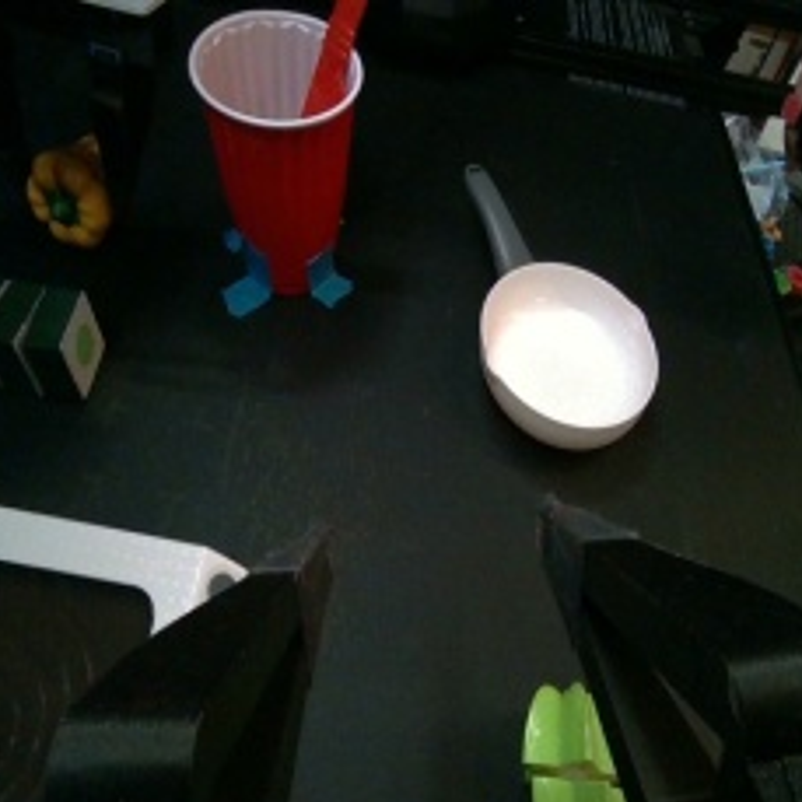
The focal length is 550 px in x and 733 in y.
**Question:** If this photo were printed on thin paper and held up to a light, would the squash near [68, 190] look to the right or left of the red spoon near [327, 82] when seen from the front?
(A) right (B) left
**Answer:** (B)

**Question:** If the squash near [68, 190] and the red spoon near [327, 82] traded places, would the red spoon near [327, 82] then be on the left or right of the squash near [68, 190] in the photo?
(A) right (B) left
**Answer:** (B)

